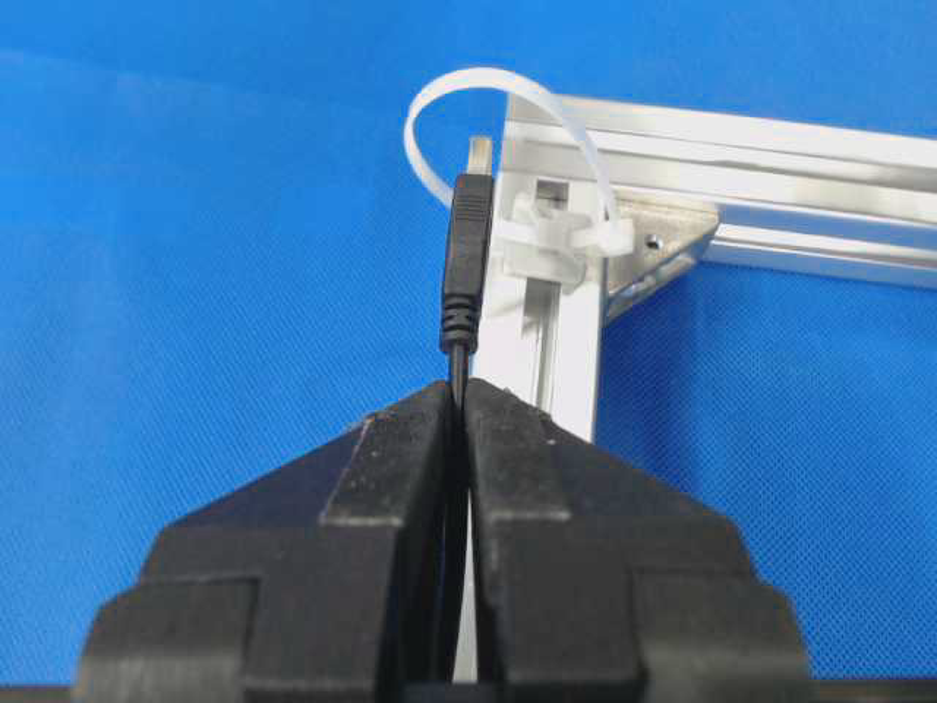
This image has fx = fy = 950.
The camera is twenty-three centimetres above the work surface.
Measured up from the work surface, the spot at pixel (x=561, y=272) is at three centimetres.
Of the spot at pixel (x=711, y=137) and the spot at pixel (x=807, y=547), the spot at pixel (x=711, y=137) is higher.
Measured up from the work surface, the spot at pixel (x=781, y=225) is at two centimetres.
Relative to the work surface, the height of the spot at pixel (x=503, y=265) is three centimetres.
